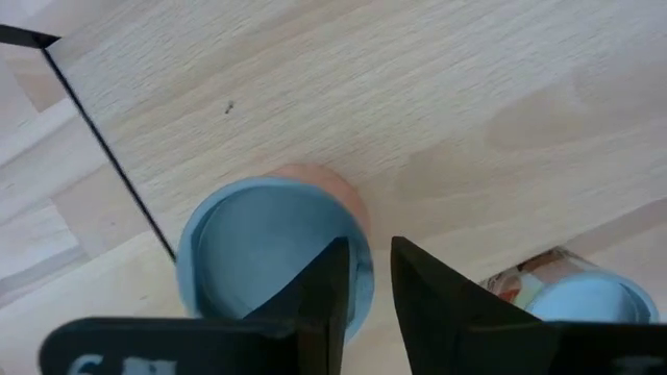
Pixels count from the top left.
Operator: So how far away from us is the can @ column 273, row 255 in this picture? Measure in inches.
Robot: Estimated at 4.5 inches.
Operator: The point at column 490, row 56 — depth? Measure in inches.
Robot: Somewhere near 5.9 inches.
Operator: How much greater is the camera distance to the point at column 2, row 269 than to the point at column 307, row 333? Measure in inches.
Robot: By about 7.2 inches.
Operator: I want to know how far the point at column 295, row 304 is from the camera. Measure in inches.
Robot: 2.5 inches or so.
